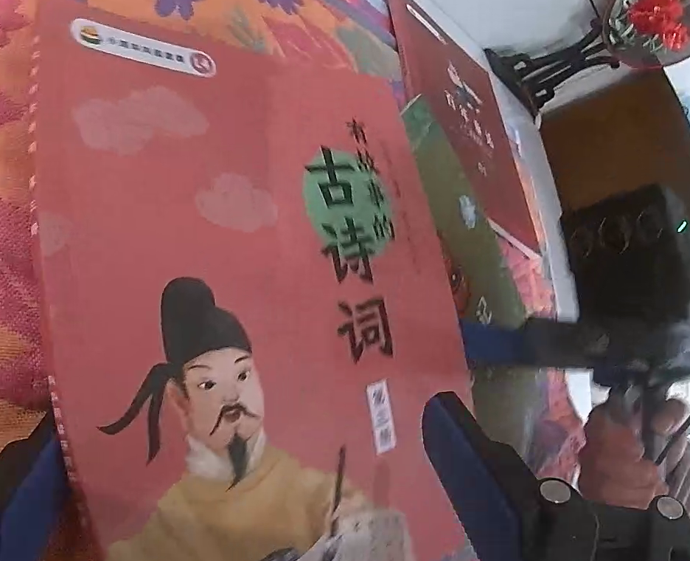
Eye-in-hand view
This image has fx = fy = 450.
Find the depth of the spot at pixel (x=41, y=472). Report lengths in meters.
About 0.073 m
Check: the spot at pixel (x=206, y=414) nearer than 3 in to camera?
No
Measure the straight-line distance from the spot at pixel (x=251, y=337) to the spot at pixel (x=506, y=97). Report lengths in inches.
About 20.1 in
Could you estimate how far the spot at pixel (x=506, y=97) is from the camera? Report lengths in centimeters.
About 51.8 cm
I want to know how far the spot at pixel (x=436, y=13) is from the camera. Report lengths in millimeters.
About 428 mm
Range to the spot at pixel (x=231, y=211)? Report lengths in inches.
About 5.6 in
